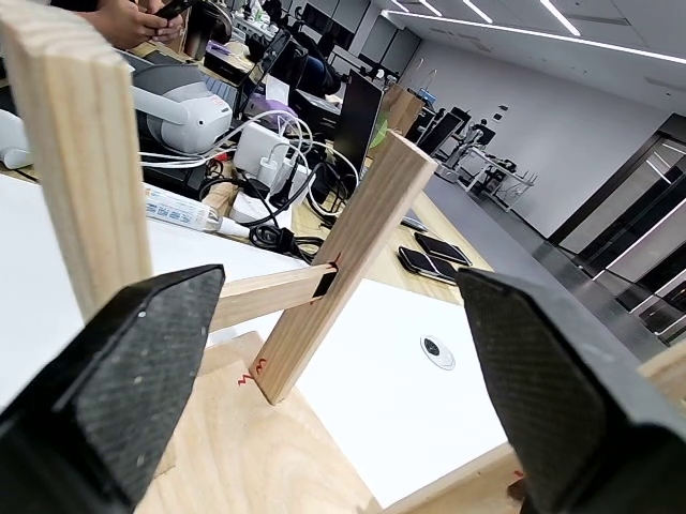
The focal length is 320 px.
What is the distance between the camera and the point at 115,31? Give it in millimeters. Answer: approximately 631 mm
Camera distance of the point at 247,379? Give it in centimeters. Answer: approximately 26.1 cm
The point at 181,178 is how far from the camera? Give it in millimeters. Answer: approximately 454 mm
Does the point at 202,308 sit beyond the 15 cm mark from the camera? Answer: no
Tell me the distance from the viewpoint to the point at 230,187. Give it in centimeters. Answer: approximately 53.6 cm
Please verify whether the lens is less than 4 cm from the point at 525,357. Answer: no
